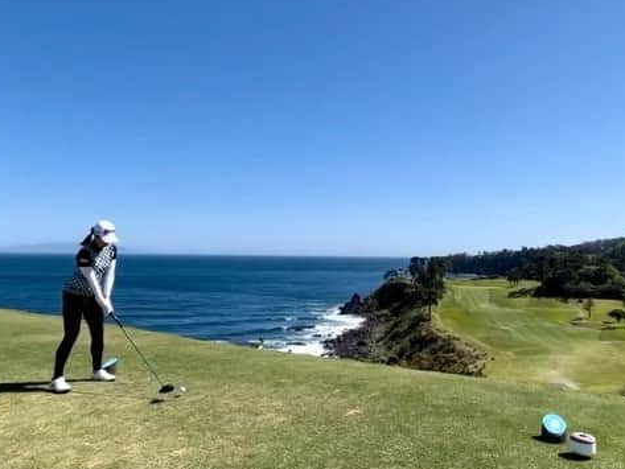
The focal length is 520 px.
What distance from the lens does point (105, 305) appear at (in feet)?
24.4

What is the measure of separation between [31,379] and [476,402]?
682 centimetres

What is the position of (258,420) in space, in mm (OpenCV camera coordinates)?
(-644, 2217, 6167)

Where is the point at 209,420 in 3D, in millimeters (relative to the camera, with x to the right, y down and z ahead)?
(-1222, 2214, 6163)

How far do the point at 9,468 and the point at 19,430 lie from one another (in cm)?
116

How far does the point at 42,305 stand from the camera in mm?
76417

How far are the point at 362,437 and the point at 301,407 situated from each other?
129 centimetres

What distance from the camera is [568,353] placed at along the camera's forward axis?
127 ft

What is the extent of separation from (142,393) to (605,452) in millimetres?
5886

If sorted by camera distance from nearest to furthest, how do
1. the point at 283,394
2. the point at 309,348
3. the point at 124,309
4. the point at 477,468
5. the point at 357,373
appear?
1. the point at 477,468
2. the point at 283,394
3. the point at 357,373
4. the point at 309,348
5. the point at 124,309

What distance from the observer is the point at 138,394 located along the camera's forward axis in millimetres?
7381

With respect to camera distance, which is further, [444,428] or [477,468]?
[444,428]

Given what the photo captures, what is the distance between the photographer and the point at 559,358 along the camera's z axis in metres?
36.2

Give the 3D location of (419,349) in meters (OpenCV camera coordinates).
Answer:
(10.44, 11.28, 50.73)

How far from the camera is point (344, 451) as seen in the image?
17.2 ft

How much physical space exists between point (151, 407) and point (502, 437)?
14.1ft

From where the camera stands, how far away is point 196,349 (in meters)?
11.3

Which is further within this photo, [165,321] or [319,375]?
[165,321]

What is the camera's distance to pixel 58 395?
7.28m

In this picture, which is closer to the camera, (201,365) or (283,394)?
(283,394)

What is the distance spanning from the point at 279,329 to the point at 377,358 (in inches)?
715

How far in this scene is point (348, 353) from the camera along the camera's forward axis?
53388 millimetres

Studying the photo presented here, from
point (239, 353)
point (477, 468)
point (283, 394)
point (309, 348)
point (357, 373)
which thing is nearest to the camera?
point (477, 468)
